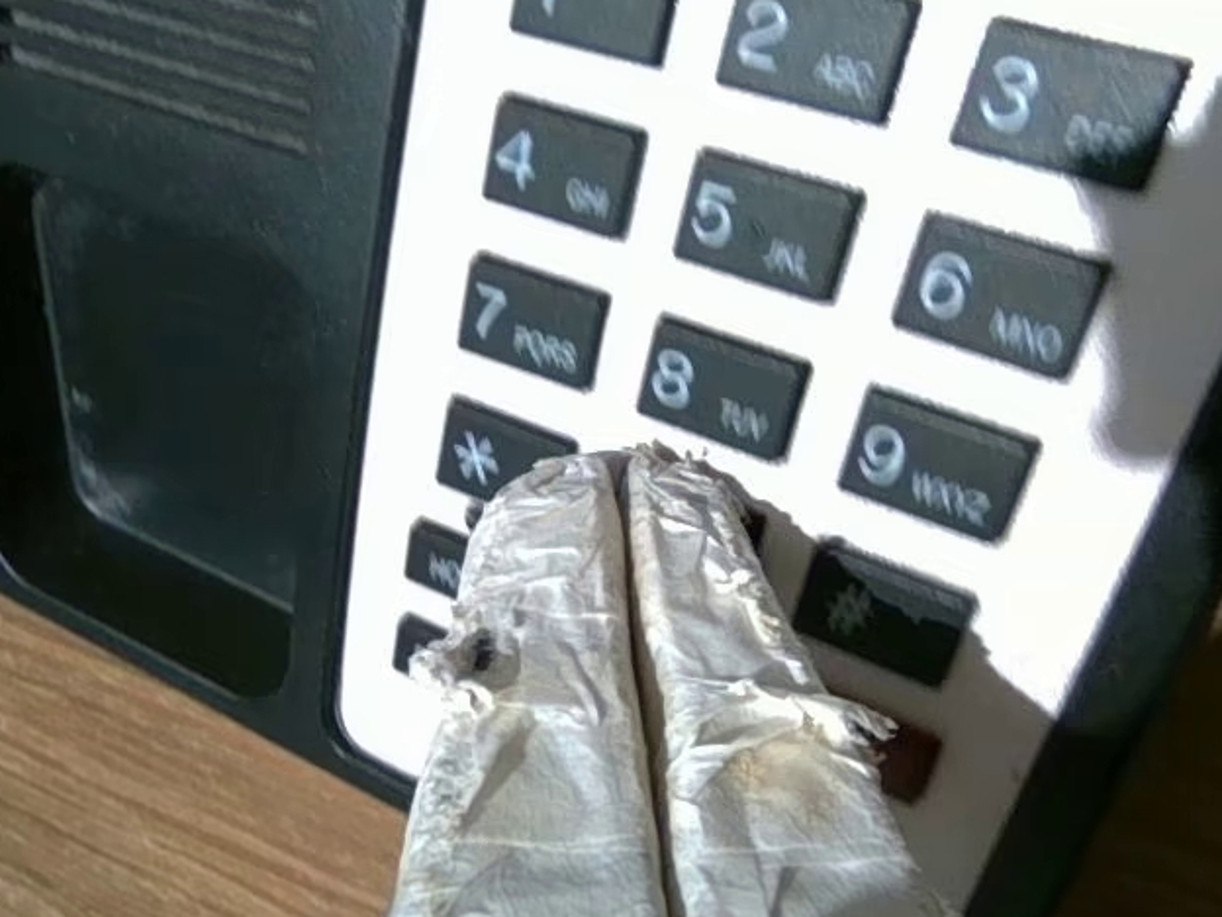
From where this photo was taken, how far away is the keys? 10.3 centimetres.
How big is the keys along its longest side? 1.4 centimetres.
